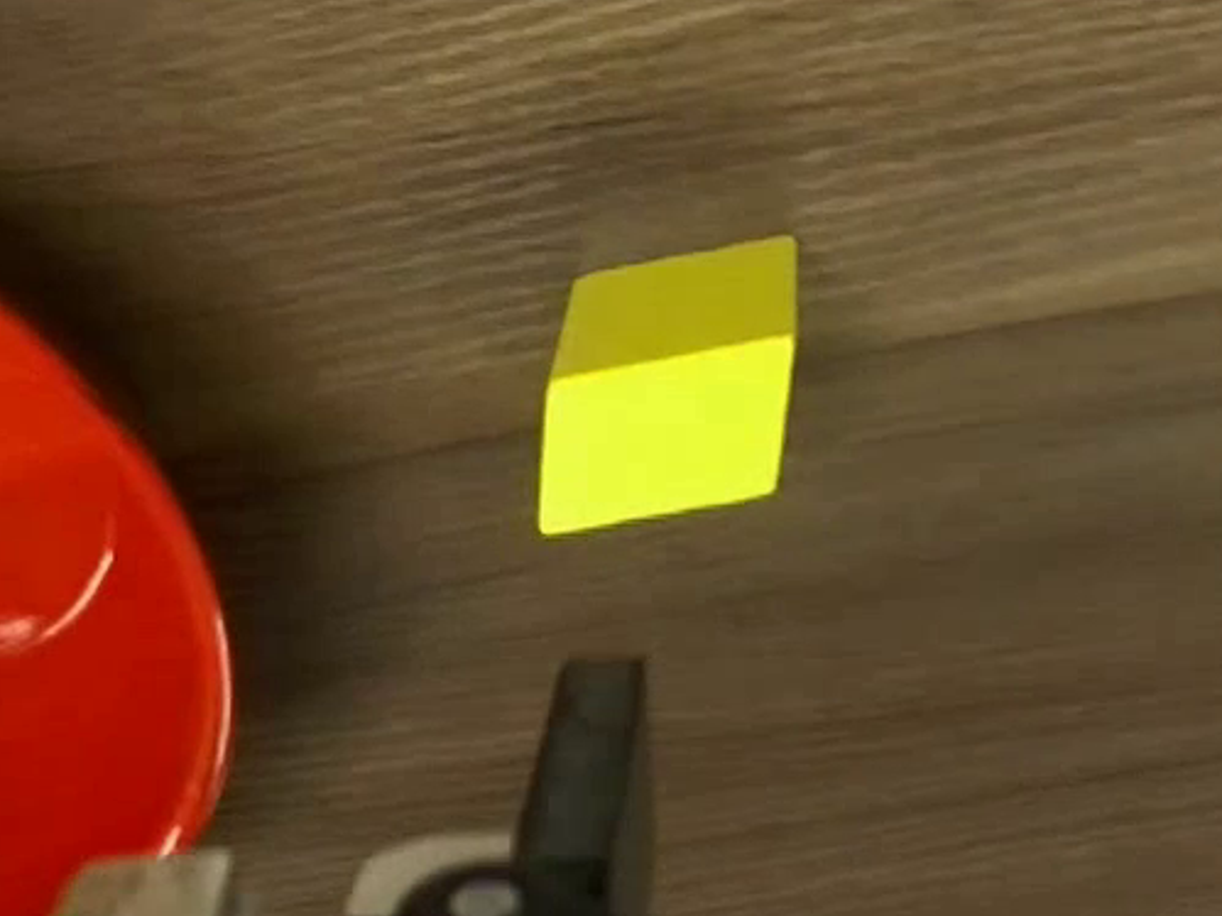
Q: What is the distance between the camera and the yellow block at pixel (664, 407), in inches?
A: 10.6 in.
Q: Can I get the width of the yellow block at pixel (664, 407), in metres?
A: 0.035 m.
